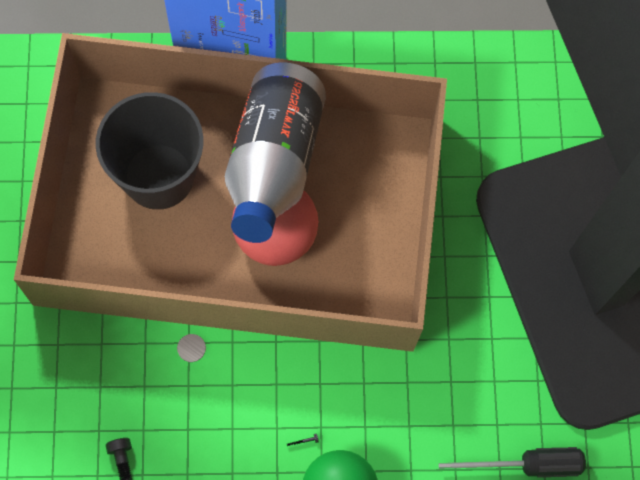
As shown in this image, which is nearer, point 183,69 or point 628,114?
point 628,114

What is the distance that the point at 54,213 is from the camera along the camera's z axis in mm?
1040

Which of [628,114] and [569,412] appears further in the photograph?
[569,412]

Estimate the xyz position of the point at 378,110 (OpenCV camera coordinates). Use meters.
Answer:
(0.048, -0.106, 1.069)

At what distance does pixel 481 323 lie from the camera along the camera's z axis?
1025mm

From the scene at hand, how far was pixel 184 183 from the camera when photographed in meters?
0.986

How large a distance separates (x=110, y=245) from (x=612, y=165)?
16.11 inches

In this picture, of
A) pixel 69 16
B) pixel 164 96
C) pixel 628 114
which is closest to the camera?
pixel 628 114

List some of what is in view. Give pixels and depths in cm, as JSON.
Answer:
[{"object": "cup", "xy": [151, 148], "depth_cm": 105.5}, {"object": "screwdriver", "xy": [537, 462], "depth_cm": 97.3}]

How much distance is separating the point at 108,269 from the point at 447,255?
0.883ft

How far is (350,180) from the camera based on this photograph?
1055mm

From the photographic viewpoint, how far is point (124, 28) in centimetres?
197.1

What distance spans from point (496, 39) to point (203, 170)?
10.70 inches

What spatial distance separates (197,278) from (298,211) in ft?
0.348

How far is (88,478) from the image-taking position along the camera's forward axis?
982mm

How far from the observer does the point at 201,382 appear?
1006 millimetres

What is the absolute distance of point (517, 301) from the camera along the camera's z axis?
102.2cm

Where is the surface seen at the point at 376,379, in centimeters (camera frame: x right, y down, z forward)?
(4.4, 10.8, 101.0)
